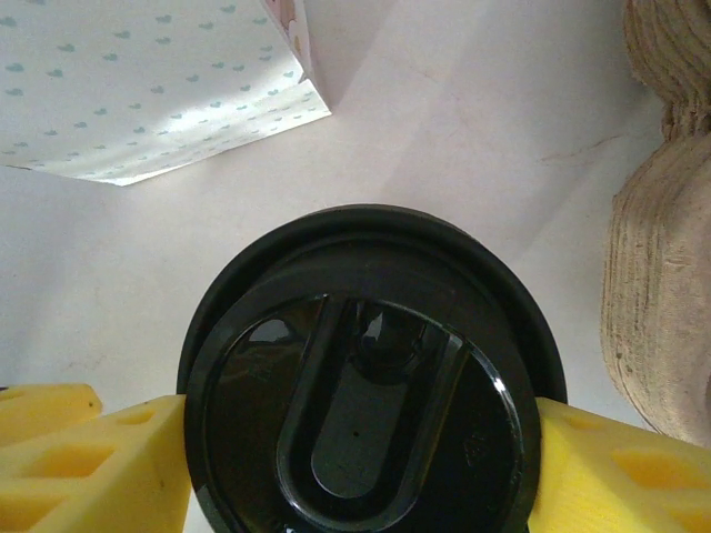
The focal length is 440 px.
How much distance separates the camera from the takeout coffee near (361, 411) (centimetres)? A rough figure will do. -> 8
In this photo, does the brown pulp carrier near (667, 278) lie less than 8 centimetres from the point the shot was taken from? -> no
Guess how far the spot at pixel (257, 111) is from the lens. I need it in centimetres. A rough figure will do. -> 16
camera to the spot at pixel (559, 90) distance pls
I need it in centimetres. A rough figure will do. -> 18
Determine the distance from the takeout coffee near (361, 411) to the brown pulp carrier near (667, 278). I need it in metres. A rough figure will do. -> 0.09
